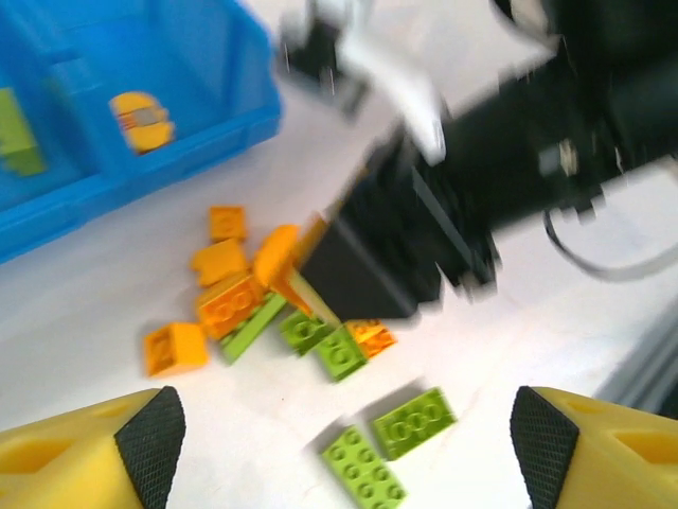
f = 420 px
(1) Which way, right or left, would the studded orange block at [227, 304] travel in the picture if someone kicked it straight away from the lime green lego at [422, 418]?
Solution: Left.
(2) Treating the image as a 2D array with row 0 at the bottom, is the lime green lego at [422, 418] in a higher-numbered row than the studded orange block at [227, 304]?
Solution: No.
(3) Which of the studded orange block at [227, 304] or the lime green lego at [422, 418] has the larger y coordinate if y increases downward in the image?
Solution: The lime green lego.
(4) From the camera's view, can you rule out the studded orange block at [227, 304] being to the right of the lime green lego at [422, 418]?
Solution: Yes.
